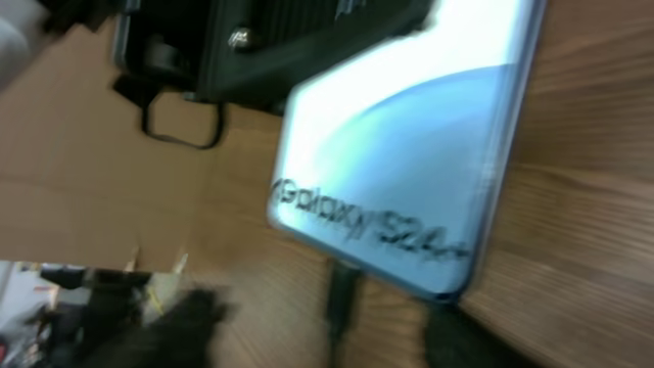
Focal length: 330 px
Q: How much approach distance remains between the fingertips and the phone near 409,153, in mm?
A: 9 millimetres
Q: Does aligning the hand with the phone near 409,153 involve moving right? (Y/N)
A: Y
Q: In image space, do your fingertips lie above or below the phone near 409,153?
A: below
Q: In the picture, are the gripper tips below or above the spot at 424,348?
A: above
